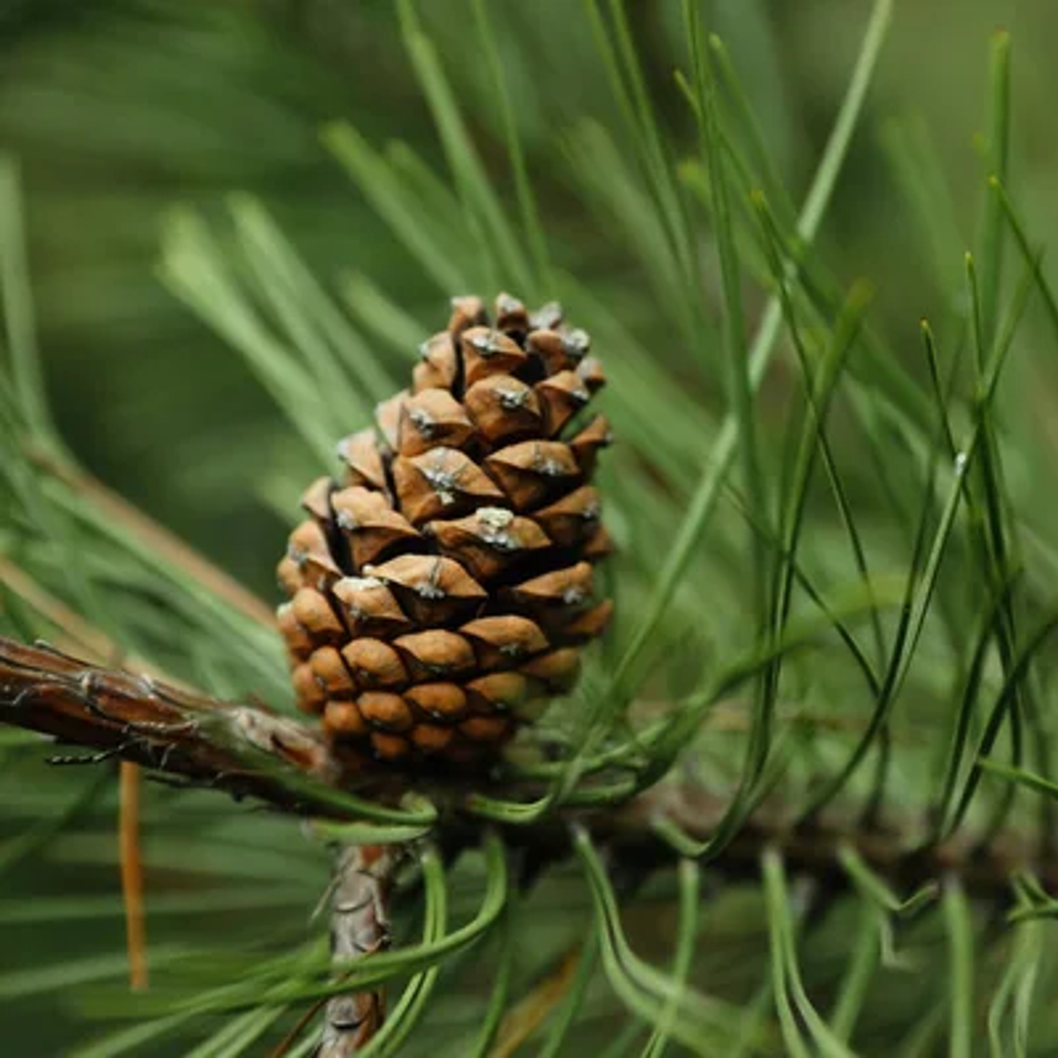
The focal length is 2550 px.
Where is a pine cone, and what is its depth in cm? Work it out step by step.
Location: (453, 548)
Opposite edges: (379, 755), (548, 305)
Size in pixels = √((548 − 379)² + (755 − 305)²) = 481 px
Real size ≈ 5.3 cm
Depth = focal length × real size / size in pixels = 2550 × 5.3 / 481 = 28.1 cm
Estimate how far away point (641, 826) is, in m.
0.301
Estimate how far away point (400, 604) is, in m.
0.278
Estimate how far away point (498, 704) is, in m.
0.282
